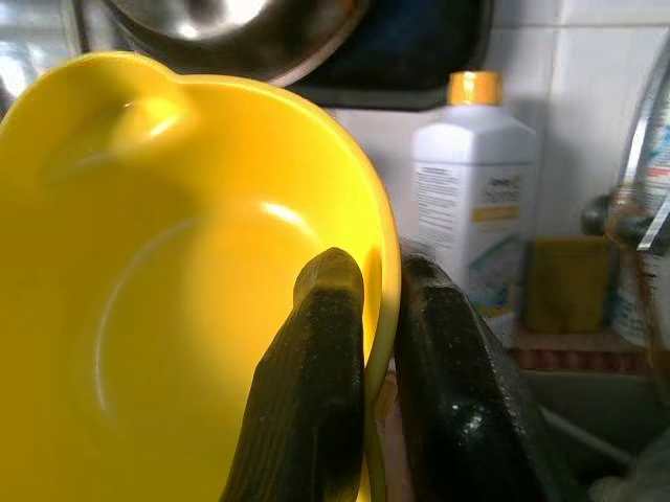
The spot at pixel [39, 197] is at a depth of 14 cm.
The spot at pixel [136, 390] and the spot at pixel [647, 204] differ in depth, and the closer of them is the spot at pixel [136, 390].
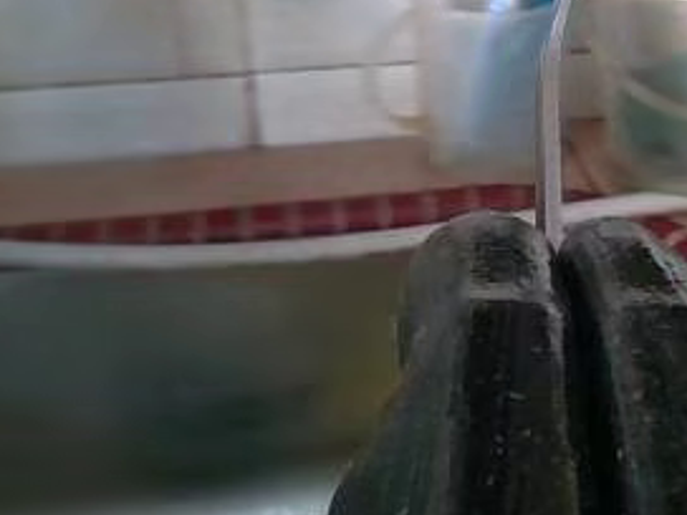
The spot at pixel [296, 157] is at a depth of 48 cm.
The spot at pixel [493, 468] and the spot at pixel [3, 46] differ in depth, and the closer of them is the spot at pixel [493, 468].
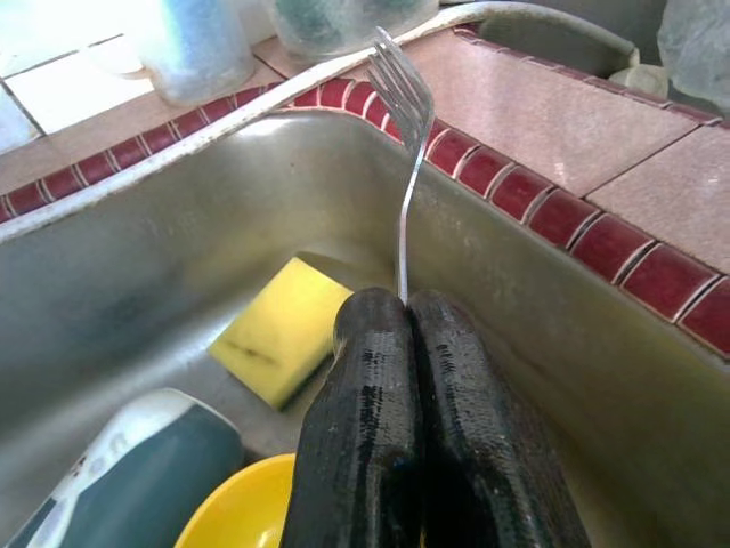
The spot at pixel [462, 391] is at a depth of 6 cm.
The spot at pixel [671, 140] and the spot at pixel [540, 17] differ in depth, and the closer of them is the spot at pixel [671, 140].
